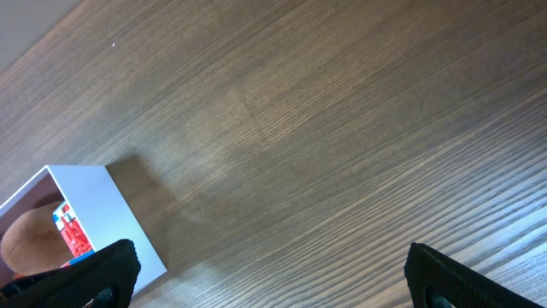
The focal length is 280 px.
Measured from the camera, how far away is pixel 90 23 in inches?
17.92

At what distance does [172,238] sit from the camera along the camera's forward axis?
1.309 ft

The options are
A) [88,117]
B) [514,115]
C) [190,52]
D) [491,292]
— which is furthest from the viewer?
[88,117]

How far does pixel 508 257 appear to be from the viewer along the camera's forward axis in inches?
12.13

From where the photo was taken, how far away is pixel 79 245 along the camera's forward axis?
0.353 metres

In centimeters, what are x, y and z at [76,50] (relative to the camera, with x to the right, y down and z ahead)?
(-32.5, -17.2, 45.8)

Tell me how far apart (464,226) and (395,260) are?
0.088 m

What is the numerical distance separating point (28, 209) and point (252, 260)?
336 mm

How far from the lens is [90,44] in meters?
0.453

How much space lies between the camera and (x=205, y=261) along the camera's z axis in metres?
0.386

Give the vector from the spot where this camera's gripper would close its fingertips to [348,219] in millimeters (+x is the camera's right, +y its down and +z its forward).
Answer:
(97, 48, 253)

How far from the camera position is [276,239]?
1.201 feet

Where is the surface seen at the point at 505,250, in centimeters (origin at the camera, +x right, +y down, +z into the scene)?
(26.4, 10.9, 30.9)

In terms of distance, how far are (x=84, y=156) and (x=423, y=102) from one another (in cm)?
50.2

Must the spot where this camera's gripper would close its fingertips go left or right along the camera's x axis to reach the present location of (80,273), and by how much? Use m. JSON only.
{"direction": "left", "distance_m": 0.048}

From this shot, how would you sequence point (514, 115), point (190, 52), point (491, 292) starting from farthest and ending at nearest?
point (190, 52) → point (514, 115) → point (491, 292)

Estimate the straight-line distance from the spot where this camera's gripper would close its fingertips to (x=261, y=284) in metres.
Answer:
0.306

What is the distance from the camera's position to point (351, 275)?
0.343 metres

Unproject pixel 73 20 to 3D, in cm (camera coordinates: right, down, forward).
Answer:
(-33.2, -22.3, 46.3)

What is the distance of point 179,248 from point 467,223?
1.215 ft

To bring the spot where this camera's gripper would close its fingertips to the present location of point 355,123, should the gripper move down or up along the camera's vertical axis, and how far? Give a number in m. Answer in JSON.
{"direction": "up", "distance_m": 0.072}

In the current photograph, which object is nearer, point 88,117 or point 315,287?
point 315,287

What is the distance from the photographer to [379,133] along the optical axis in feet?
1.133

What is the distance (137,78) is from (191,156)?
155mm

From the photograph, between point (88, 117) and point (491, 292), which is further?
point (88, 117)

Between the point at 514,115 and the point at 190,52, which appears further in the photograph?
the point at 190,52

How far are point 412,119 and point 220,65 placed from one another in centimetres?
26.6
